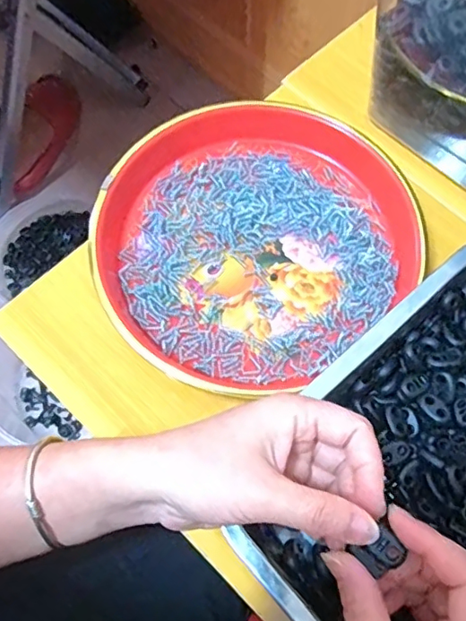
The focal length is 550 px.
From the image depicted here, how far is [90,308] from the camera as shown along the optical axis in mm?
383

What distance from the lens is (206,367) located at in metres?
0.358

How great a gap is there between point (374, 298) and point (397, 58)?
0.567 ft

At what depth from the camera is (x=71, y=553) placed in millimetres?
371

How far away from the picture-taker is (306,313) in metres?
0.377

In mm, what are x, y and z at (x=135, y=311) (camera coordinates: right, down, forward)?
(-65, 1, 372)

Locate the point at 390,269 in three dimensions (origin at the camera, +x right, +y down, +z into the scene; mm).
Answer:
(111, -29, 387)

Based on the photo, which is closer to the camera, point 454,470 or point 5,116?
point 454,470

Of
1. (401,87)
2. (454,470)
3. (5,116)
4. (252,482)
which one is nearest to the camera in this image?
(252,482)

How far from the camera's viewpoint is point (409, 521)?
23.4cm

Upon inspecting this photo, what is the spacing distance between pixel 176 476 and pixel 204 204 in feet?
0.739

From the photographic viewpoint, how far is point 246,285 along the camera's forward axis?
15.16 inches

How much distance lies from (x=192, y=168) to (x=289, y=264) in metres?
0.111

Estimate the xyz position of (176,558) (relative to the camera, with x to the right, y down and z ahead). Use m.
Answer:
(-0.040, 0.177, 0.381)

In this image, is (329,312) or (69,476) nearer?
(69,476)

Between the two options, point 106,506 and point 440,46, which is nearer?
point 106,506

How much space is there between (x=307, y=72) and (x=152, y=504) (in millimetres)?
396

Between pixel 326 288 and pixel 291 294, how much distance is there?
2.5cm

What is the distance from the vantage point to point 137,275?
0.385 metres

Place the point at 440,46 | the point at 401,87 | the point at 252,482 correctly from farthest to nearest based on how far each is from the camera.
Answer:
the point at 401,87, the point at 440,46, the point at 252,482

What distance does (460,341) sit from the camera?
0.350 m

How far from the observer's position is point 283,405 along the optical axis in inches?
10.19

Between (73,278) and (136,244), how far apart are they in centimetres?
5.0
